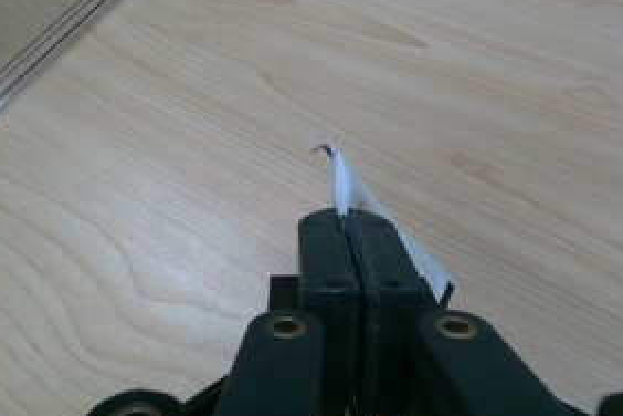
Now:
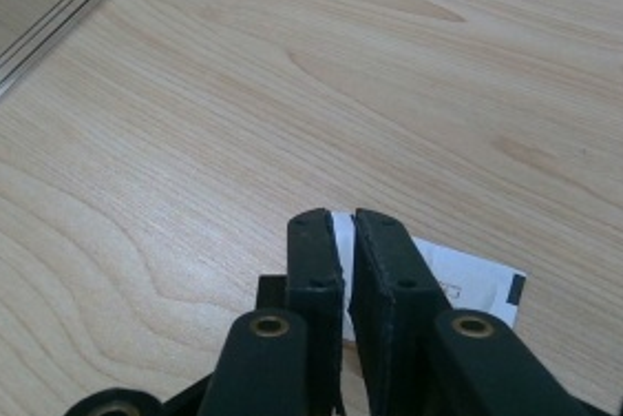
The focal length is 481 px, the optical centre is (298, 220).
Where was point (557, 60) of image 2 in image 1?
[508, 83]
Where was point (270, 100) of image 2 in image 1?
[247, 118]
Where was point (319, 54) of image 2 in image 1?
[292, 76]
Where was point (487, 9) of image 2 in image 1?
[446, 36]
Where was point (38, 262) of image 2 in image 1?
[30, 266]
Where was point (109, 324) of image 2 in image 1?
[95, 323]
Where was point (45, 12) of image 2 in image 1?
[38, 34]
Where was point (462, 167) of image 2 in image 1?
[420, 180]
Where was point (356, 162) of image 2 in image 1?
[324, 176]
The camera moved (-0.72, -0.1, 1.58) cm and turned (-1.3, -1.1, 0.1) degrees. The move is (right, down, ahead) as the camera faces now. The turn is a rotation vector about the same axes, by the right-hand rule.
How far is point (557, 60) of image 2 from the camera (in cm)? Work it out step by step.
Match in image 1: (508, 83)
Lens distortion: small
Corrected for the turn = (508, 83) rotated by (1.3, 1.1, -0.1) degrees = (520, 69)
Parallax in x = 520 − 557 = -37 px
Pixels from centre = 520 − 298 = 222 px
Depth = (focal length × move right − pixels from centre × move ahead) ÷ parallax = (481 × (-0.72) − 222 × 1.58) ÷ (-37) = (-346.32 − 350.76) ÷ (-37) = -697.08 ÷ (-37) = 18.8 cm
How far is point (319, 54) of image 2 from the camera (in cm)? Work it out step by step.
Match in image 1: (292, 76)
Lens distortion: small
Corrected for the turn = (292, 76) rotated by (1.3, 1.1, -0.1) degrees = (301, 64)
Parallax in x = 301 − 319 = -18 px
Pixels from centre = 301 − 298 = 3 px
Depth = (focal length × move right − pixels from centre × move ahead) ÷ parallax = (481 × (-0.72) − 3 × 1.58) ÷ (-18) = (-346.32 − 4.74) ÷ (-18) = -351.06 ÷ (-18) = 19.5 cm
